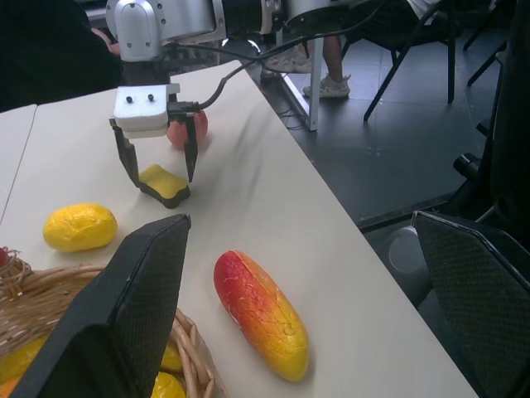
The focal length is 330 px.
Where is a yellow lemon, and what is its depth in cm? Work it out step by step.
Pixel: (85, 225)
Edges: (43, 234), (115, 221)
Size in the image = √((115 - 43)² + (234 - 221)²) = 73 px
True size ≈ 7.7 cm
Depth = focal length · true size / size in the image = 330 · 7.7 / 73 = 34.8 cm
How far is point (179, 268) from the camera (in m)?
0.09
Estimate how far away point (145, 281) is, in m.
0.07
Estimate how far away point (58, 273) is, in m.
0.23
